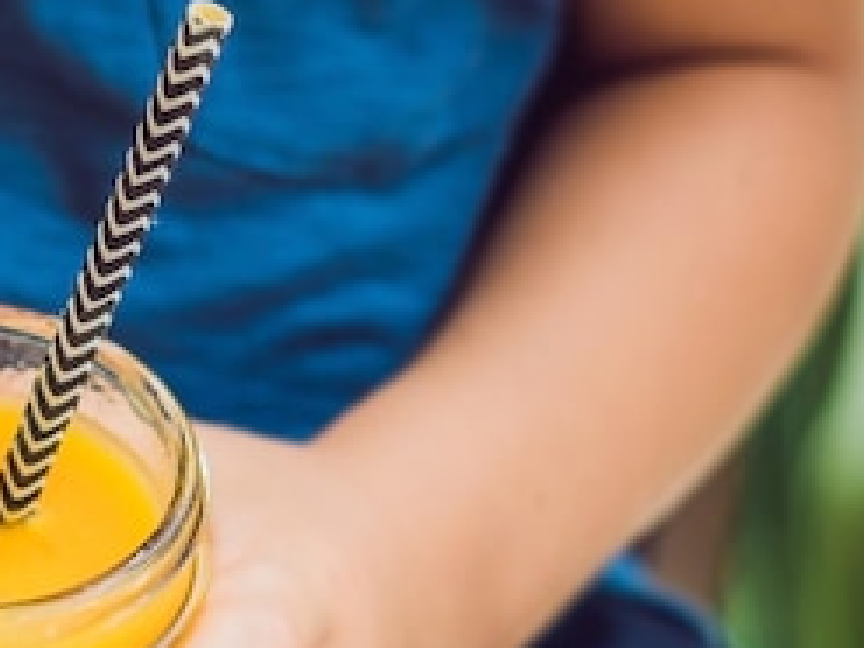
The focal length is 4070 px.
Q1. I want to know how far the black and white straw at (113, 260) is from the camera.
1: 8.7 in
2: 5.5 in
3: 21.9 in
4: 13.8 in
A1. 3

